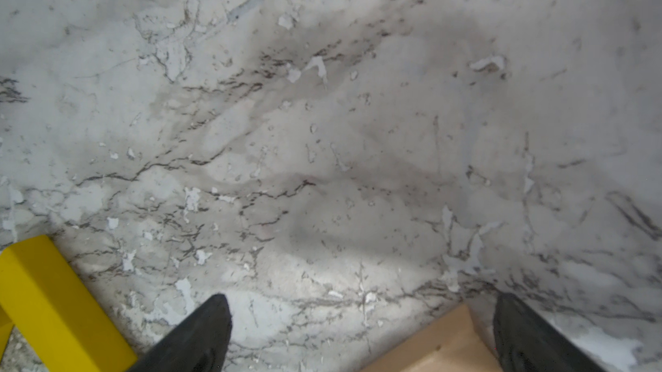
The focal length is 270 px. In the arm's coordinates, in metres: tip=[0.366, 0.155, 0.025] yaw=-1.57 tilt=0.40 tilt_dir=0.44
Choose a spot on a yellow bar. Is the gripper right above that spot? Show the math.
Yellow bar: at (64, 325)
Where the gripper would land: (364, 283)
Error right in the picture: about -0.142 m
Error up in the picture: about -0.029 m
Picture right, in the arm's axes = (cos(yaw), sin(yaw)) = (cos(-1.57), sin(-1.57)) = (0.001, -1.000)
Picture up, in the arm's axes = (-sin(yaw), cos(yaw)) = (1.000, 0.001)
Move = error right * picture right + error up * picture up = -0.142 * (0.001, -1.000) + (-0.029) * (1.000, 0.001) = (-0.029, 0.142) m
Target = tip + move = (0.366, 0.155) + (-0.029, 0.142) = (0.337, 0.297) m
Length of the move = sqrt((-0.029)^2 + 0.142^2) = 0.145 m
Lined up (within 0.02 m)? 0.145 >= 0.02, so no
